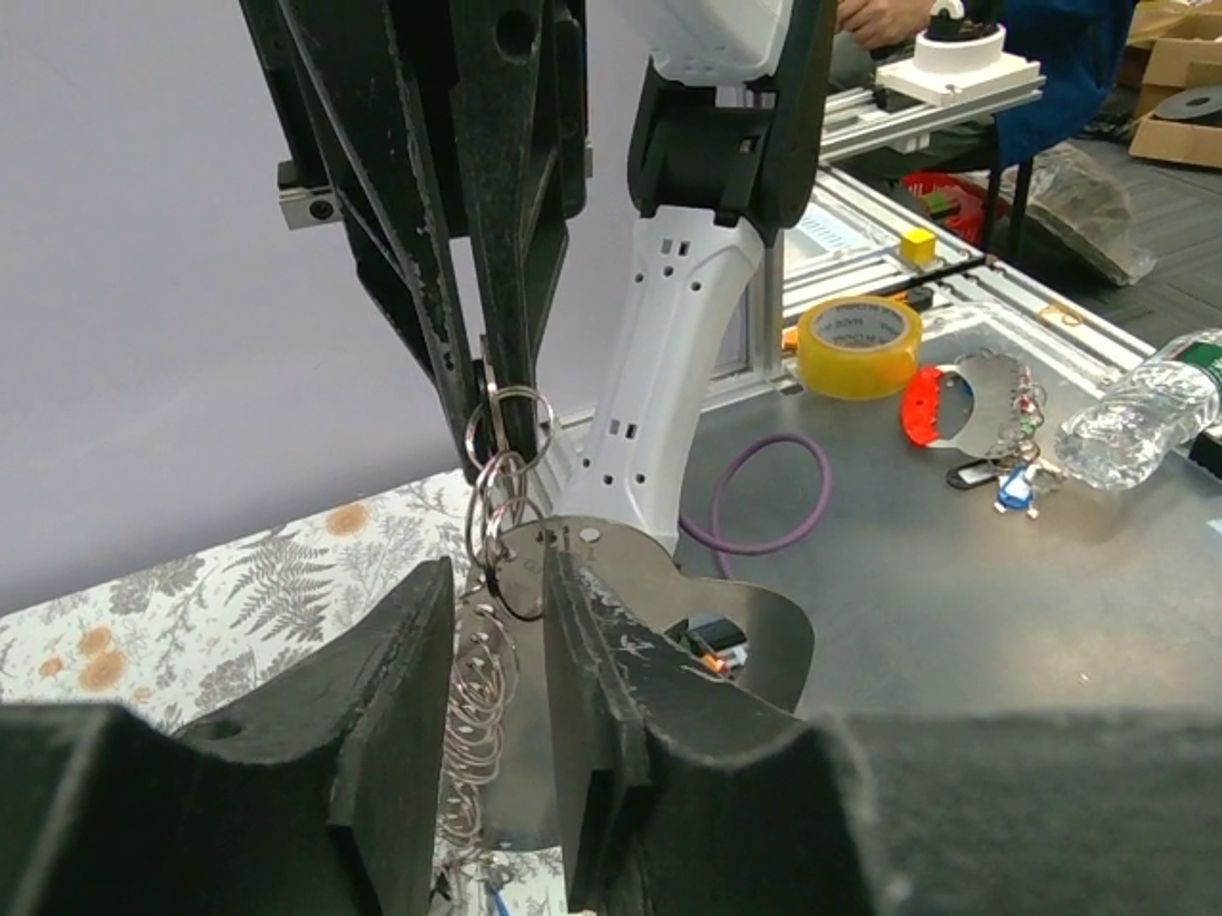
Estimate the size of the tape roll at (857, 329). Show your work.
True size ≈ 9.9 cm
Edges: (798, 348), (916, 348)
Size in pixels = 916 − 798 = 118 px
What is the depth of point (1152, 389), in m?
0.599
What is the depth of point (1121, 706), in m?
0.484
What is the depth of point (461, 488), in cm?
75.5
